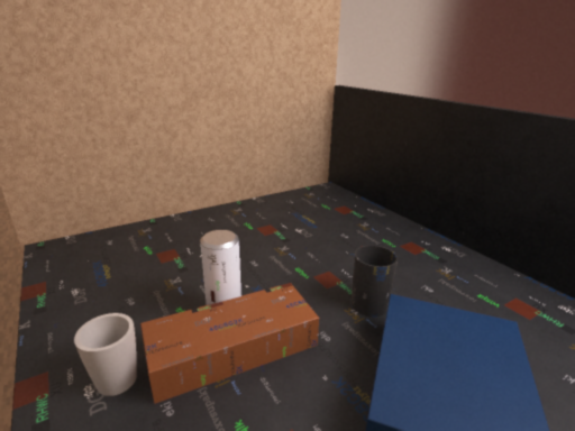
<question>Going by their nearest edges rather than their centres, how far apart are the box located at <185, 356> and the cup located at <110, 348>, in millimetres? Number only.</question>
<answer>9</answer>
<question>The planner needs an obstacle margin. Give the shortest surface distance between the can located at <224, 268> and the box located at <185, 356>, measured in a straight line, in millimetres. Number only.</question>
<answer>6</answer>
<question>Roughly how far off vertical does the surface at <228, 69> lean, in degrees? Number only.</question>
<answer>0</answer>
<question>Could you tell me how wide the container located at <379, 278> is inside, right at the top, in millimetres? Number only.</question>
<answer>59</answer>
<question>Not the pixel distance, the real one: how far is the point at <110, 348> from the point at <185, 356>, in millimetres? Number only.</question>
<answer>81</answer>
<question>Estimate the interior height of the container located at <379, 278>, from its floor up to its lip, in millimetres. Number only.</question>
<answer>90</answer>
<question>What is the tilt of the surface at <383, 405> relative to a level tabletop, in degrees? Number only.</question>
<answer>0</answer>
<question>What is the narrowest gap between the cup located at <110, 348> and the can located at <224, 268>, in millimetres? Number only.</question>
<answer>113</answer>
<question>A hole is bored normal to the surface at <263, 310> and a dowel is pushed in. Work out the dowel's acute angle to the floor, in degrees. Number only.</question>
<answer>90</answer>
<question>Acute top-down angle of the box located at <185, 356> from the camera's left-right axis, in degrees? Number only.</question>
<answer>26</answer>
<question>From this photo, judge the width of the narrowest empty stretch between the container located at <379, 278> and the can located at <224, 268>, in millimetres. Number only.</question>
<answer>173</answer>
